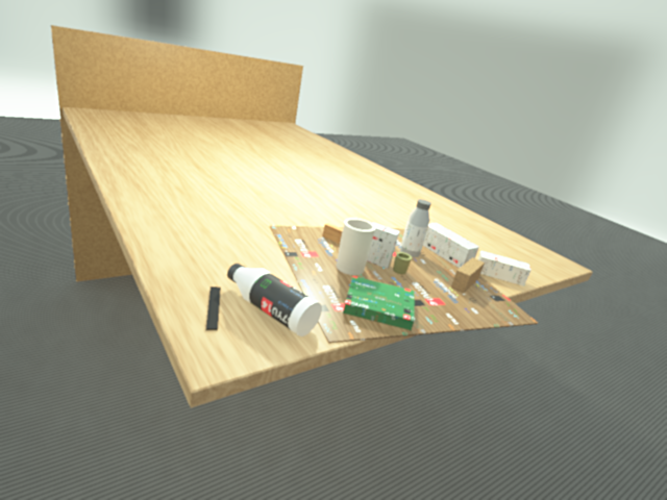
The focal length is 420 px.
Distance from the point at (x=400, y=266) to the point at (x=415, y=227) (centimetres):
10.8 centimeters
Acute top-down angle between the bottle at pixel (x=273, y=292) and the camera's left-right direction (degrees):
38 degrees
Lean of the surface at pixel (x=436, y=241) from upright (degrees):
0 degrees
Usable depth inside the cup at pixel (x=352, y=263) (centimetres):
8.6 centimeters
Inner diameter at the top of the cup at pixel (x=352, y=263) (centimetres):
5.0 centimeters
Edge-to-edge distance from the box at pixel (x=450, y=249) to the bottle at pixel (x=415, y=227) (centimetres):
3.9 centimeters
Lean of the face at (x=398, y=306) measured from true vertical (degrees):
90 degrees
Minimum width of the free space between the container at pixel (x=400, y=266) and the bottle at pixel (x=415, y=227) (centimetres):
6.5 centimeters
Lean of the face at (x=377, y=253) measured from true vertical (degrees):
0 degrees
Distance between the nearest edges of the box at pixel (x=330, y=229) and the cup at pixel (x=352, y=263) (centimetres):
6.7 centimeters
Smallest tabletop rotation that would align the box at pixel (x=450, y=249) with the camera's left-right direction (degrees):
55 degrees
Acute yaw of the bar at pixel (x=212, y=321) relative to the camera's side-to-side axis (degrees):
79 degrees
